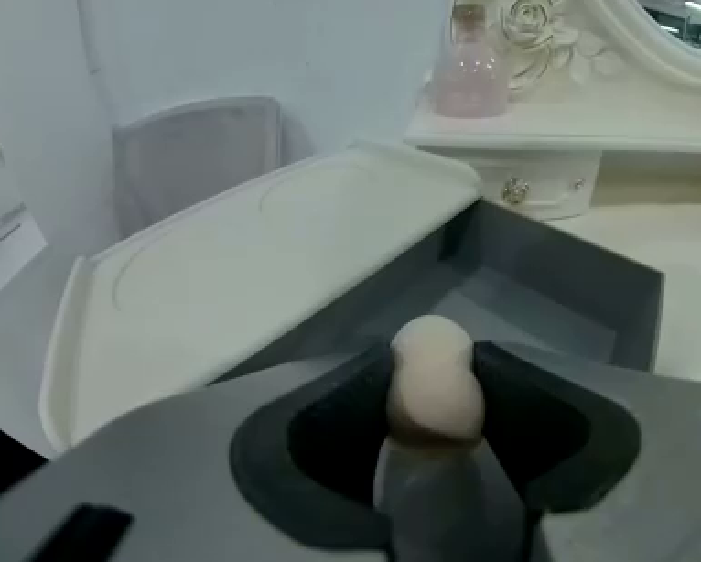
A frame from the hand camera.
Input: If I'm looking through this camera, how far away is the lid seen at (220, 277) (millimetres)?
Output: 139mm
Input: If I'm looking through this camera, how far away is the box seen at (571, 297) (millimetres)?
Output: 134mm
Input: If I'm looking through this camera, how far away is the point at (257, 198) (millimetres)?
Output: 188mm
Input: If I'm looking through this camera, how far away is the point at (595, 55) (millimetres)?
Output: 156mm
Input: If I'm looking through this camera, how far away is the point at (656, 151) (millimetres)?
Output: 124mm
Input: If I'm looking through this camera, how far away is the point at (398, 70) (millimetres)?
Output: 273mm
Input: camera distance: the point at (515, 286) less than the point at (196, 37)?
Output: Yes
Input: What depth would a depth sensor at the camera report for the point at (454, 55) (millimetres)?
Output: 177mm
